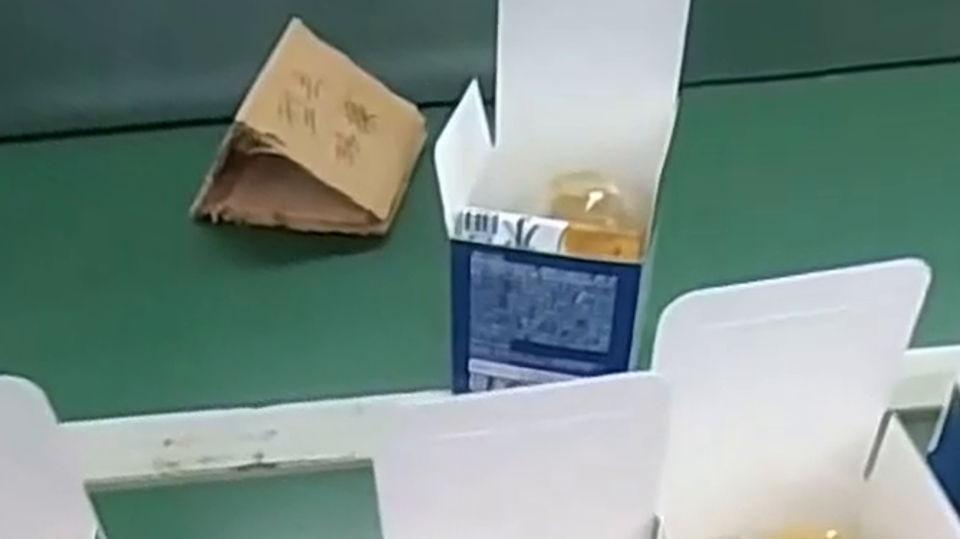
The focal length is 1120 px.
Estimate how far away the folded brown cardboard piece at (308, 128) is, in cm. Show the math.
Edge pixels: (300, 19), (203, 220)
Actual span: about 12.6 cm
Span in pixels = sqrt((300 - 203)^2 + (220 - 19)^2) = 223 px
Distance = focal length * actual span / span in pixels = 1120 * 12.6 / 223 = 63.3 cm
